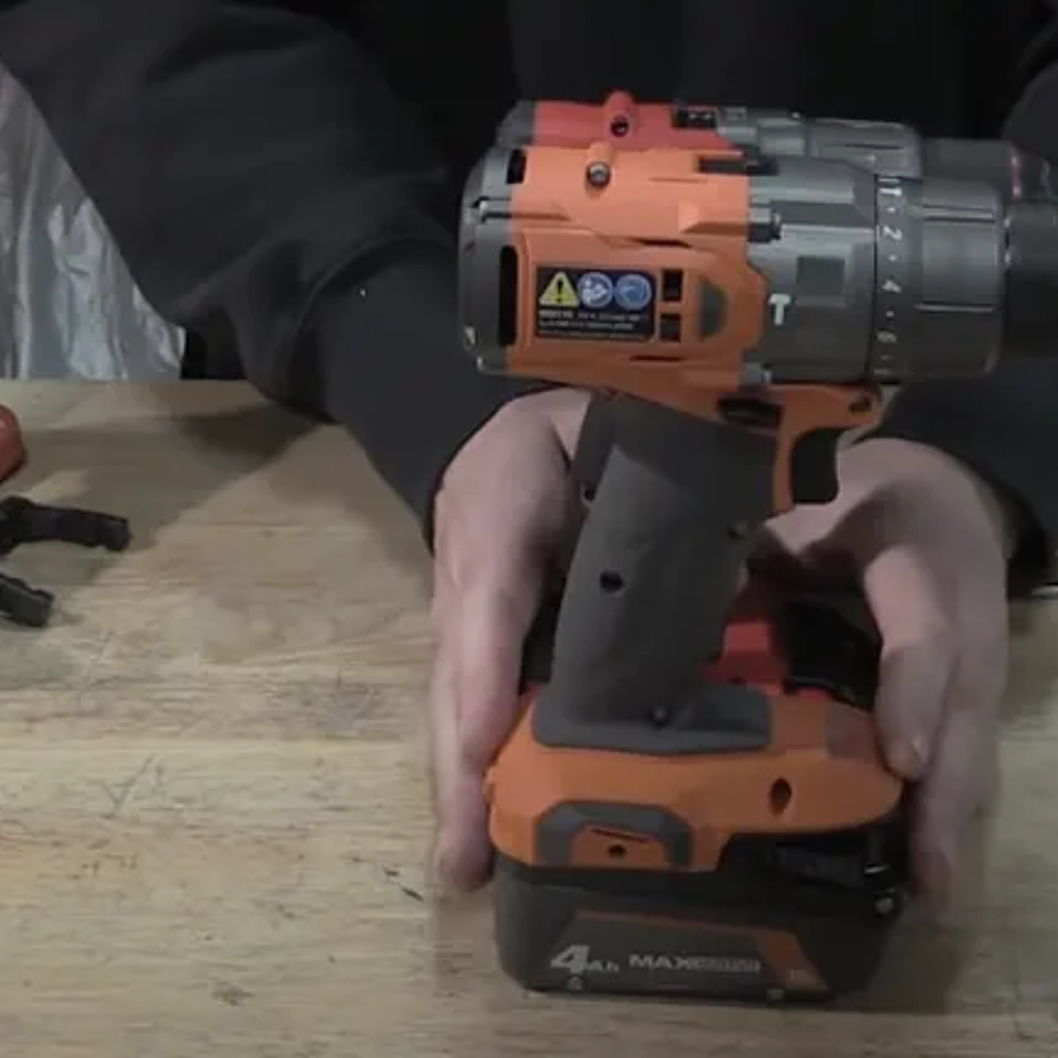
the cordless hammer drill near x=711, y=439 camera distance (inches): 29.4
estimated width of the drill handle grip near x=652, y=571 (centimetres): 4.0
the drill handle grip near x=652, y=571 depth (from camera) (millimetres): 767
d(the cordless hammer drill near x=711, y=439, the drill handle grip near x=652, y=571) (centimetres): 4.0
